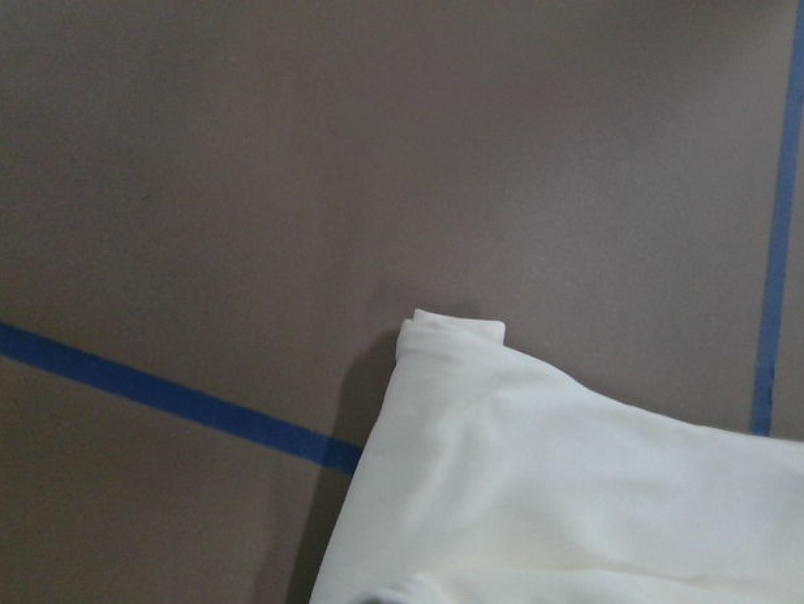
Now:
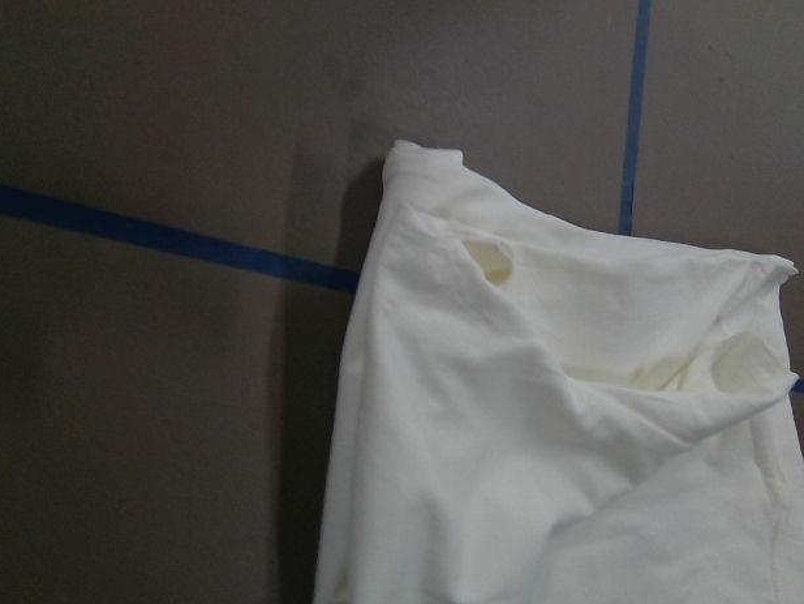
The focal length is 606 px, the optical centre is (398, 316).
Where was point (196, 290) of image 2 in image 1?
[153, 448]
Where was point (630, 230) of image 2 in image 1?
[768, 427]
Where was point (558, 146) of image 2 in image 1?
[659, 310]
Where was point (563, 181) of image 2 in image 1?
[665, 355]
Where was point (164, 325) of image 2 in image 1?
[106, 487]
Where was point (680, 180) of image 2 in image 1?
out of view
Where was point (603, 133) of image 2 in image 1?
[727, 297]
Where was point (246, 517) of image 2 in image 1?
out of view
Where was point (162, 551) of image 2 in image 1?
out of view
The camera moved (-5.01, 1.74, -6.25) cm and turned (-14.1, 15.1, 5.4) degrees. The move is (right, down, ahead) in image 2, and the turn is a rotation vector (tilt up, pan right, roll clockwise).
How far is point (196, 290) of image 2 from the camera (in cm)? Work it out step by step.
Same point in image 1: (153, 448)
Lens distortion: small
Without the rotation = (153, 448) rotated by (14.1, -15.1, -5.4) degrees = (-40, 338)
Disparity in x = -40 - 196 = -236 px
Pixels from centre = -40 - 398 = -438 px
Depth = (focal length * move right - pixels from centre * move ahead) / disparity = (606 * (-5.01) - (-438) * (-6.25)) / (-236) = (-3036.06 - 2737.5) / (-236) = -5773.56 / (-236) = 24.5 cm
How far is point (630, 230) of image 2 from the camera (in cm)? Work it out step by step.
Same point in image 1: (768, 427)
Lens distortion: small
Without the rotation = (768, 427) rotated by (14.1, -15.1, -5.4) degrees = (574, 248)
Disparity in x = 574 - 630 = -56 px
Pixels from centre = 574 - 398 = 176 px
Depth = (focal length * move right - pixels from centre * move ahead) / disparity = (606 * (-5.01) - 176 * (-6.25)) / (-56) = (-3036.06 - (-1100)) / (-56) = -1936.06 / (-56) = 34.6 cm
